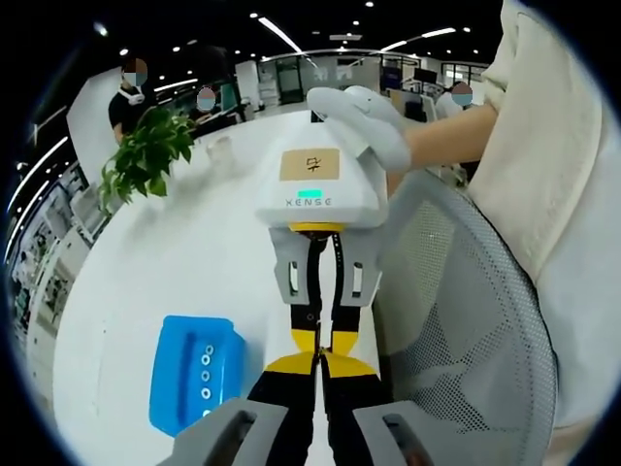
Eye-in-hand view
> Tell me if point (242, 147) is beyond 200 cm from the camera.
No
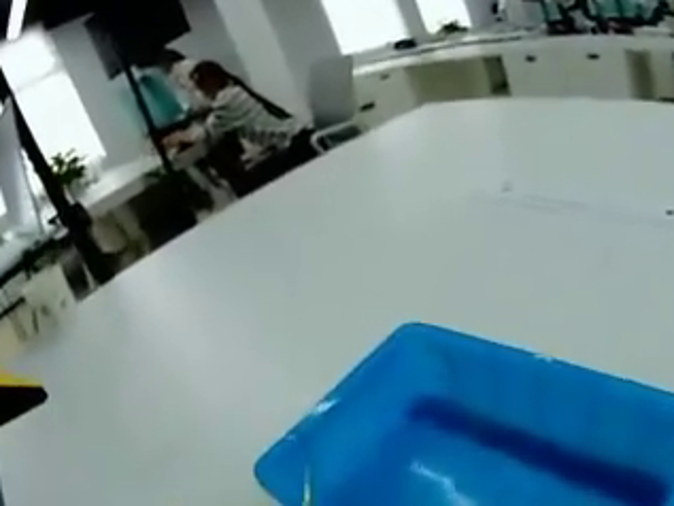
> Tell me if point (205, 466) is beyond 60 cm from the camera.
No
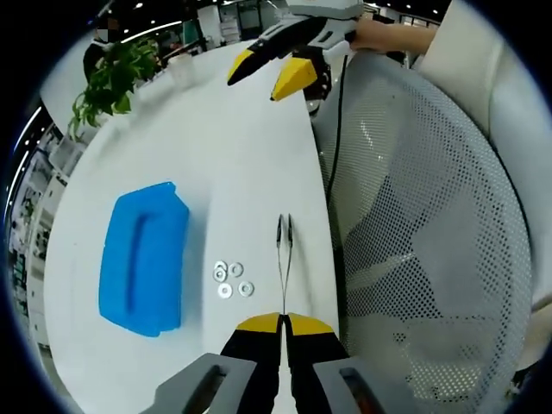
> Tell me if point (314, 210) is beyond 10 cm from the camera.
Yes
